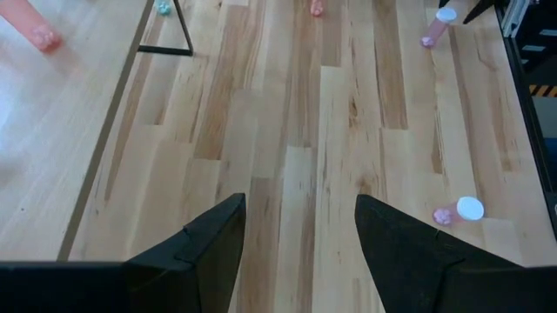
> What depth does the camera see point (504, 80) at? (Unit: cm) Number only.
45.4
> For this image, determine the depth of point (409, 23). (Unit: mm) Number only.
488
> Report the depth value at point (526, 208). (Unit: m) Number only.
0.381
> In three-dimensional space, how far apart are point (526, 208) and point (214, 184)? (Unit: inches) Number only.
16.8
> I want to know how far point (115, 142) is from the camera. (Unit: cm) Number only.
39.0
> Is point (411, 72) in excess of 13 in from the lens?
Yes.
